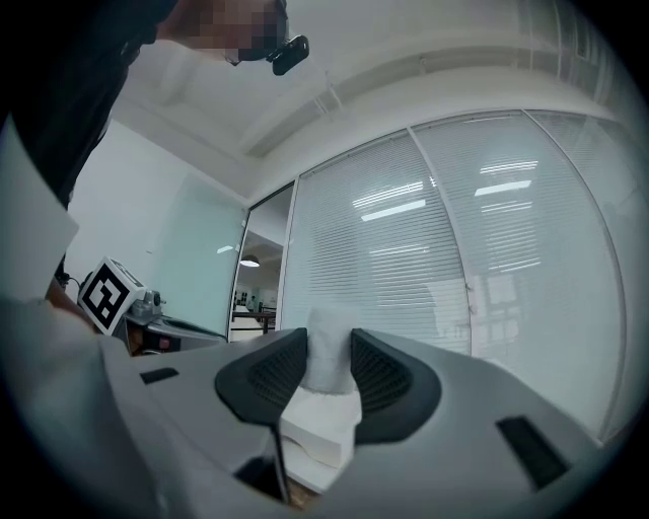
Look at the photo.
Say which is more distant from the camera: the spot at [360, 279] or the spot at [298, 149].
spot at [298, 149]

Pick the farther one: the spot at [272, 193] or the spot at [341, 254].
spot at [272, 193]

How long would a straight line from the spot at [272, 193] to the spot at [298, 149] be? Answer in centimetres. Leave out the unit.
55.7

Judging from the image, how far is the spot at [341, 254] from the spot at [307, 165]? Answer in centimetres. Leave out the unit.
94.1

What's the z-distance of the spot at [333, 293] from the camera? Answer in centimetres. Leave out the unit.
84.3

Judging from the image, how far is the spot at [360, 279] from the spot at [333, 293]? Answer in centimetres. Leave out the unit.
17.8

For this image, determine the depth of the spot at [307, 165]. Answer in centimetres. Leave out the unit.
127.4

